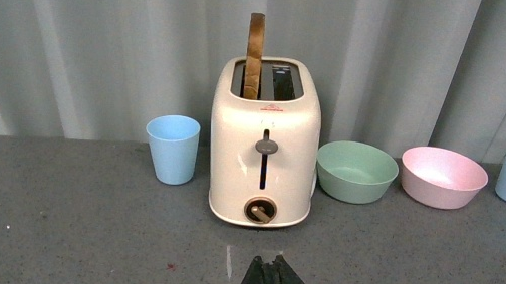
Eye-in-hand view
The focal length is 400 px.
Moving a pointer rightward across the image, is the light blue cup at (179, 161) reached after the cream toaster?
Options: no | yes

no

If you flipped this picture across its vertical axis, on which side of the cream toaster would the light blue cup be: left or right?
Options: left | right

right

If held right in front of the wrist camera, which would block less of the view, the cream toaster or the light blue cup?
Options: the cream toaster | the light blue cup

the light blue cup

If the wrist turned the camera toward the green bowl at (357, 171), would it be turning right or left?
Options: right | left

right

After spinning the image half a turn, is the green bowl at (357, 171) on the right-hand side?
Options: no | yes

no

